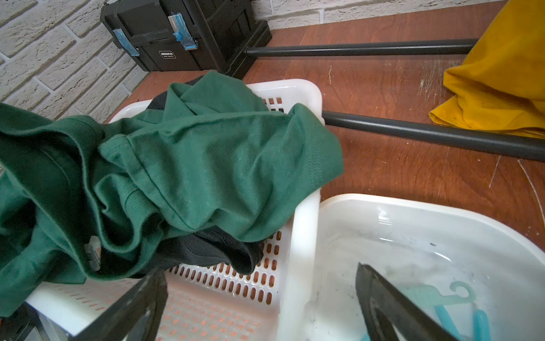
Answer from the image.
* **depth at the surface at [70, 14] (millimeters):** 506
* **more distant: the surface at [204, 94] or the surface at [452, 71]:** surface at [452, 71]
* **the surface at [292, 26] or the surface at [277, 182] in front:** surface at [277, 182]
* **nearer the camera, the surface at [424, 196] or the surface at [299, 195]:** surface at [299, 195]
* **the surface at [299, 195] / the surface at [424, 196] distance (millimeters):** 169
